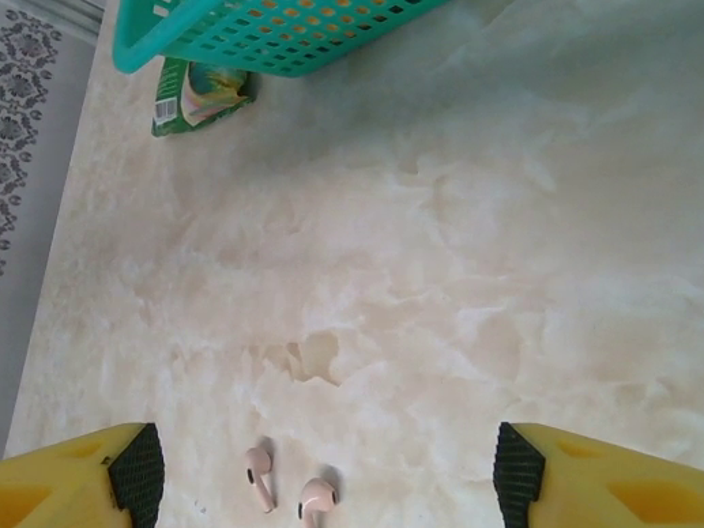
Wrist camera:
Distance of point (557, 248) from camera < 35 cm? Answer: yes
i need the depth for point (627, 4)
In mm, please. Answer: 203 mm
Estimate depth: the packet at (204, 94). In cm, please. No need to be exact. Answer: 38 cm
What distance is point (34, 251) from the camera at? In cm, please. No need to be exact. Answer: 69 cm
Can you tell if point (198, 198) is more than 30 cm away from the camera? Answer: yes
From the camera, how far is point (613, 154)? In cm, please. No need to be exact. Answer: 20 cm
